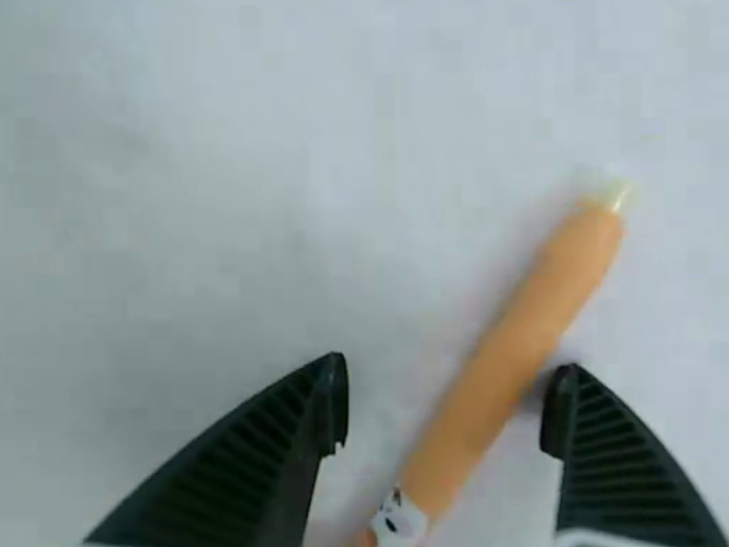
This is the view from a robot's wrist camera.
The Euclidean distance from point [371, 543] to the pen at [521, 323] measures 6 cm.
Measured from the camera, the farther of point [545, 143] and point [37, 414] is point [37, 414].
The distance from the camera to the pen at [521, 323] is 13 cm.
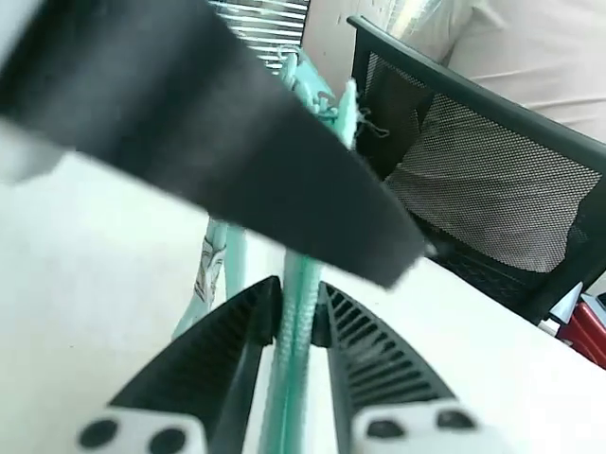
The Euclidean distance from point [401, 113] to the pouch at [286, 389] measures 51 cm.
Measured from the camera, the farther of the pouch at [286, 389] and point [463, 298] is point [463, 298].
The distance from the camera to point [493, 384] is 39 cm.
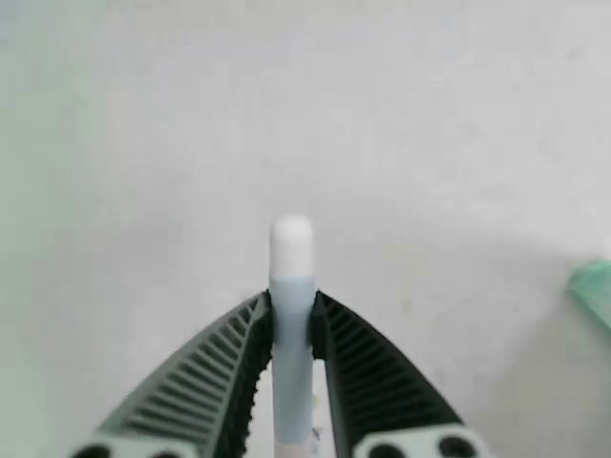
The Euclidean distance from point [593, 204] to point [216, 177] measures 19 cm.
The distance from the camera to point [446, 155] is 22 cm.
